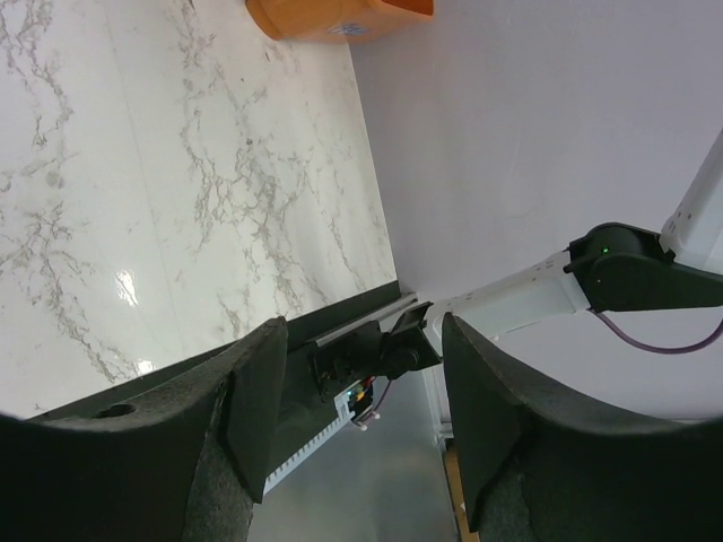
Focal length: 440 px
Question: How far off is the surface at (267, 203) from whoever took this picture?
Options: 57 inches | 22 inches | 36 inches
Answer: 22 inches

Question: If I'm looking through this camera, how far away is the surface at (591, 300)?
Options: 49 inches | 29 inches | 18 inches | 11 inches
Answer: 18 inches

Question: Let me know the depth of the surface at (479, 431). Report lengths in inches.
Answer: 4 inches.

